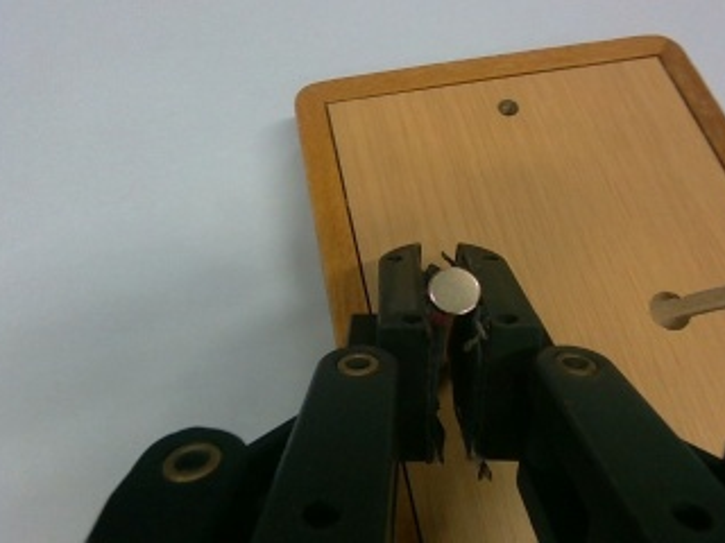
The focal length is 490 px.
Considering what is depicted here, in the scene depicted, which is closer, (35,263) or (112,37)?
(35,263)

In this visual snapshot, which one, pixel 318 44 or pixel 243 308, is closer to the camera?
pixel 243 308

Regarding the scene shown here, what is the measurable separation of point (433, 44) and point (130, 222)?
0.423ft

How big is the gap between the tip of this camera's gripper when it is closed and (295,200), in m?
0.07

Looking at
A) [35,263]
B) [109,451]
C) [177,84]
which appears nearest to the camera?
[109,451]

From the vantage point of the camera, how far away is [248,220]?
15.9 cm

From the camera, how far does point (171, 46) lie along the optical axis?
0.629 feet

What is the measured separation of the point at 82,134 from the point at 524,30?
170 millimetres

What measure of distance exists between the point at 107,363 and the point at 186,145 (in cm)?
7.7

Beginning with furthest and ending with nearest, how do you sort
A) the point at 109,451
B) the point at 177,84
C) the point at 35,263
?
the point at 177,84
the point at 35,263
the point at 109,451

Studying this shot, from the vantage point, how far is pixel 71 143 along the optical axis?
0.17 m

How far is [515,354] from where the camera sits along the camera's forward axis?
0.08m

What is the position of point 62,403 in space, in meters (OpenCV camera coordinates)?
(-0.081, 0.036, 0.136)

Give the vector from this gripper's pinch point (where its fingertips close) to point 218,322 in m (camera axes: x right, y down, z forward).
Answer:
(-0.059, 0.008, 0.033)

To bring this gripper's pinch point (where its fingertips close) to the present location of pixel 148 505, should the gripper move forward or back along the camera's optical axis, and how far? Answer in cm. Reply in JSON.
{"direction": "back", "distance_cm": 5.8}

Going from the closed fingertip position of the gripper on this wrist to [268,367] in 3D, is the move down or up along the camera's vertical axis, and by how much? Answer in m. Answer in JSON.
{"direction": "down", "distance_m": 0.020}

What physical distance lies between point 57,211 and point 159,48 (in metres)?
0.07

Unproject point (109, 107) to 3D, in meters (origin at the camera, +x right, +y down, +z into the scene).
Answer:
(-0.090, -0.059, 0.180)

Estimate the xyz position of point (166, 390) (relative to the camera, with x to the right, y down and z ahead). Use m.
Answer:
(-0.053, 0.033, 0.137)

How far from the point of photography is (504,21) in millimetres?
194

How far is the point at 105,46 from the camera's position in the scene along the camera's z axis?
19.2cm

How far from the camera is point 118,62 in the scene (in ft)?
0.62

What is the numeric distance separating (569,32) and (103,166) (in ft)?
0.60

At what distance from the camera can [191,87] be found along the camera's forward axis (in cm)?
18.3

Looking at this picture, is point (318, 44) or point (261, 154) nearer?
point (261, 154)

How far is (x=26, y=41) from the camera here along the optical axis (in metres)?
0.19

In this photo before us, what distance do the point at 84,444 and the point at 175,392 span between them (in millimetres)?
25
